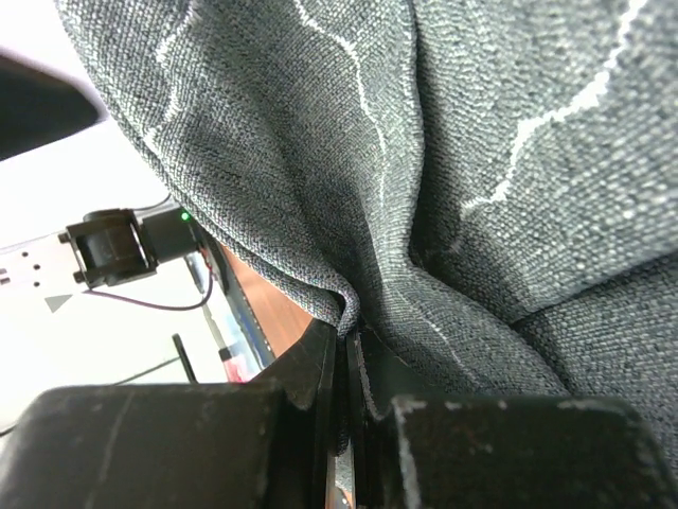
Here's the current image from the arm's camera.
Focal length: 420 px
Query: what is distance of pixel x=493, y=88 to the camera
In cm, please.
Result: approx. 7.0 centimeters
Query: How far into the scene is pixel x=428, y=260, counting from the camera? In cm, please.
Result: approx. 10.4 centimeters
Query: Pixel x=288, y=216 and pixel x=487, y=266: which is further from the camera?
Result: pixel x=288, y=216
Query: Hey, which is nearer the camera, pixel x=607, y=318 or pixel x=302, y=136?
Result: pixel x=607, y=318
Query: If I'm looking through this camera, how far away is pixel x=489, y=88? In cm, please.
Result: approx. 7.1 centimeters
